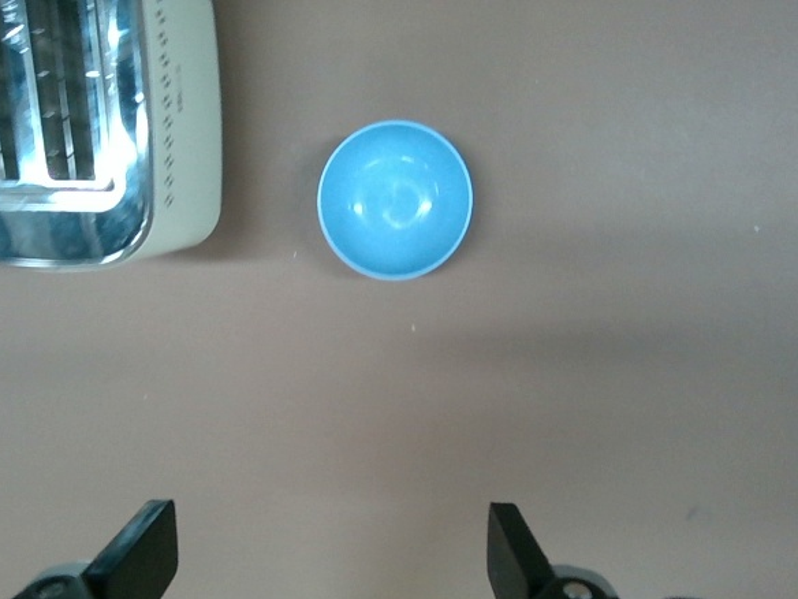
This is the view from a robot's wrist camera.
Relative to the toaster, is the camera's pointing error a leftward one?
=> no
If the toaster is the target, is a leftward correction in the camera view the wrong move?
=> no
